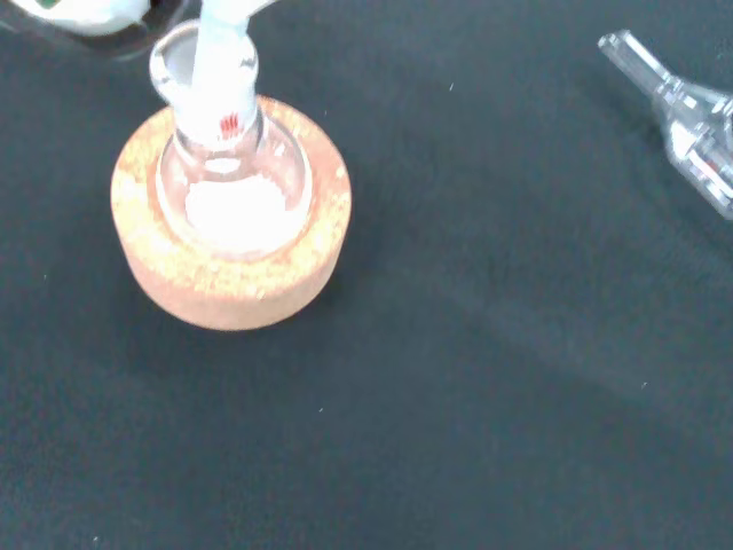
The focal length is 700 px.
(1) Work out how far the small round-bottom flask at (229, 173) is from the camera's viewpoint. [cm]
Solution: 21.4
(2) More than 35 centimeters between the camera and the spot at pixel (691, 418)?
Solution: Nope.
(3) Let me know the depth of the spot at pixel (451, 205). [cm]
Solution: 28.5
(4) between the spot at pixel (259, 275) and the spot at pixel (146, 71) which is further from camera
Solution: spot at pixel (146, 71)
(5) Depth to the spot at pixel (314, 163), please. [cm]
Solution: 24.7
